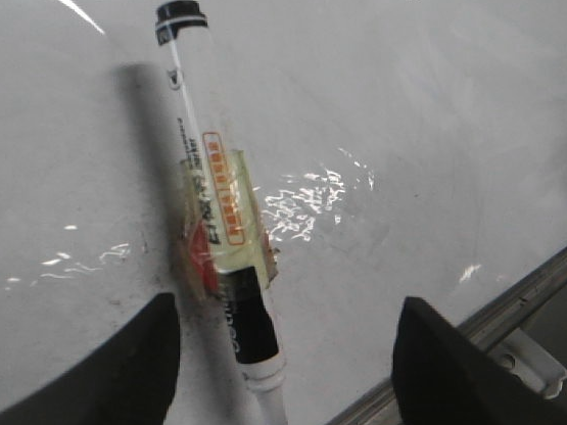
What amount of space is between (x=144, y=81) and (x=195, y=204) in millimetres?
41

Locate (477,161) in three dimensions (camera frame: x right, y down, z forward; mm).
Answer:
(105, -27, 270)

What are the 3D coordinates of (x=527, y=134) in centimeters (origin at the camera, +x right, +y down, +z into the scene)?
(15.3, -4.9, 31.4)

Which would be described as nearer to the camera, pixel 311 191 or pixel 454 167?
pixel 311 191

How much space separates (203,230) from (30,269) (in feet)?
0.147

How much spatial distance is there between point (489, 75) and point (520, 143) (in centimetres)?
4.8

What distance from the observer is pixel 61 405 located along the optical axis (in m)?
0.072

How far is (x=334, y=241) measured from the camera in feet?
0.644

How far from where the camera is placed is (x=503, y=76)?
0.299 metres

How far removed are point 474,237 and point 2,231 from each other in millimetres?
215

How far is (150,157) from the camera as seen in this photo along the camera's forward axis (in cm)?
14.9

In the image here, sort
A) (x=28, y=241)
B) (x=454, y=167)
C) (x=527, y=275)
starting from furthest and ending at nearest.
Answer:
(x=527, y=275) > (x=454, y=167) > (x=28, y=241)

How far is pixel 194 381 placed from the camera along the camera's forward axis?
0.499ft

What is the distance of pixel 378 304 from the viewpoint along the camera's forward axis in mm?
209

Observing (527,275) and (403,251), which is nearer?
(403,251)

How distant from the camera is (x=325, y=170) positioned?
196 millimetres

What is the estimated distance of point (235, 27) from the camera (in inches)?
6.87

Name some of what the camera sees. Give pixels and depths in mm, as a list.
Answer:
- white fitting (531,361): 502 mm
